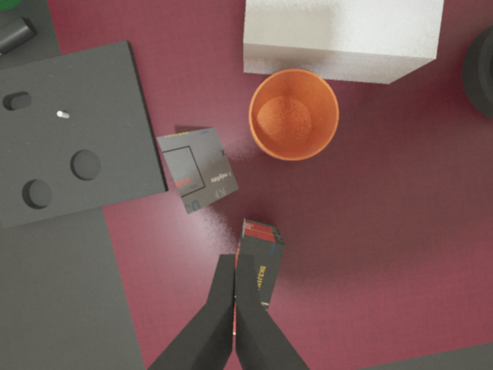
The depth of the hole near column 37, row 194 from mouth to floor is 0.9 cm.
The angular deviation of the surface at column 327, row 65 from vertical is 0 deg.
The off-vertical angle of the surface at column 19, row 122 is 90 deg.
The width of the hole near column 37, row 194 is 2.8 cm.
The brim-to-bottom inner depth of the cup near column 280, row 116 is 5.1 cm.
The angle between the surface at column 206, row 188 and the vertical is 36 deg.
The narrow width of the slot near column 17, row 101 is 1.4 cm.
